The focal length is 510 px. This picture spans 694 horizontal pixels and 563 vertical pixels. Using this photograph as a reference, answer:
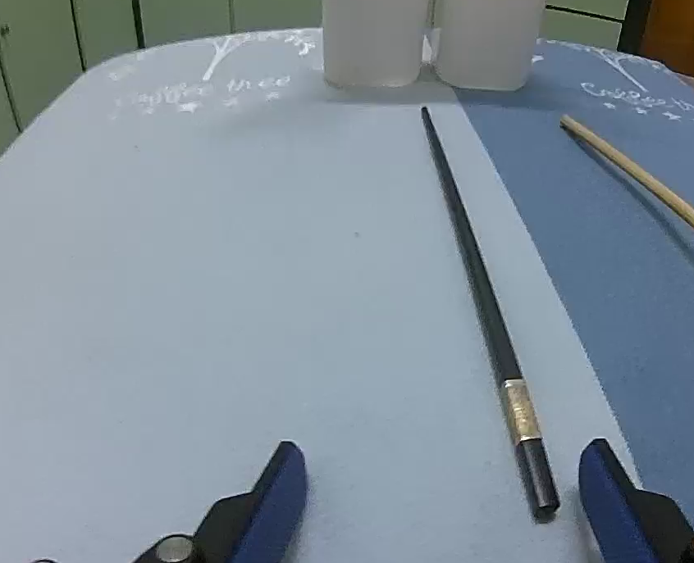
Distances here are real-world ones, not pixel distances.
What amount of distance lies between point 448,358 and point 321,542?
0.068 m

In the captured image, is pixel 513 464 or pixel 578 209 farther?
pixel 578 209

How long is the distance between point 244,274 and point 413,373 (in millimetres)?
75

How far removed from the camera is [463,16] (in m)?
0.286

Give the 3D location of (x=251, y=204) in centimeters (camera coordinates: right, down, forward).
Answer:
(-4.3, -3.4, 21.8)

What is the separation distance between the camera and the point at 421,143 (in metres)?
0.254

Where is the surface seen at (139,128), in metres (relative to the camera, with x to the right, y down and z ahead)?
(-0.135, -0.097, 0.291)

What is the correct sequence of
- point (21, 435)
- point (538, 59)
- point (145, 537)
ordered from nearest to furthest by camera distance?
point (145, 537)
point (21, 435)
point (538, 59)

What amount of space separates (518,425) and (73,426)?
135 mm

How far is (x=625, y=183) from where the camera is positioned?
228 millimetres

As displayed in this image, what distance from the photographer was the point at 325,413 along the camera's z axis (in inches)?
5.46

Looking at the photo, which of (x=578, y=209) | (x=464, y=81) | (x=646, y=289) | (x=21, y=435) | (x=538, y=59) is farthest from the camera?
(x=538, y=59)

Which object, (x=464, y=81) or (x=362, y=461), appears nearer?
(x=362, y=461)

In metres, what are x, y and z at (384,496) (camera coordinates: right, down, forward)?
(0.008, 0.054, 0.119)

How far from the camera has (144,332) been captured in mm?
165

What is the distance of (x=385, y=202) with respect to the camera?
0.701 ft

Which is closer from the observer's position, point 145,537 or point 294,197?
point 145,537

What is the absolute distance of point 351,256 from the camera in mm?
189

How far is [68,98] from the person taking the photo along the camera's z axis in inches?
13.95

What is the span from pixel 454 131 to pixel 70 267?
0.206 meters

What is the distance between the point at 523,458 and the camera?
11.9 centimetres

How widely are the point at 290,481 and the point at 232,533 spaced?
1.21 inches

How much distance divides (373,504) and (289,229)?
11.9 centimetres
